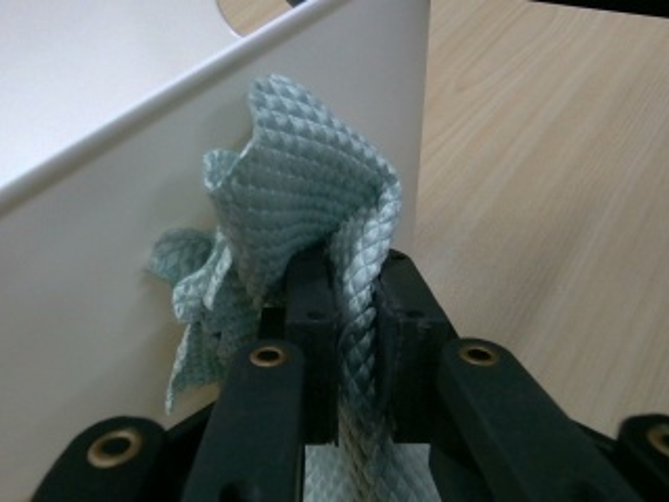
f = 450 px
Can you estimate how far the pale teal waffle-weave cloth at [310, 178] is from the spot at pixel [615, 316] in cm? 17
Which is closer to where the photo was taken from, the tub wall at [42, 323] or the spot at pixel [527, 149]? tub wall at [42, 323]
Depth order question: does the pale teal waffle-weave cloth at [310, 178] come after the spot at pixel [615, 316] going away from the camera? nope
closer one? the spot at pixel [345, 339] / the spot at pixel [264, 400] spot at pixel [264, 400]
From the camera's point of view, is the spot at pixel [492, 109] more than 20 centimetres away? yep
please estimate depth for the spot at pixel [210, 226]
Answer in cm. 10
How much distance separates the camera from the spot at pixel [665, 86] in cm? 28
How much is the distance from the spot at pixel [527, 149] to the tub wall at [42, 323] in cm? 25
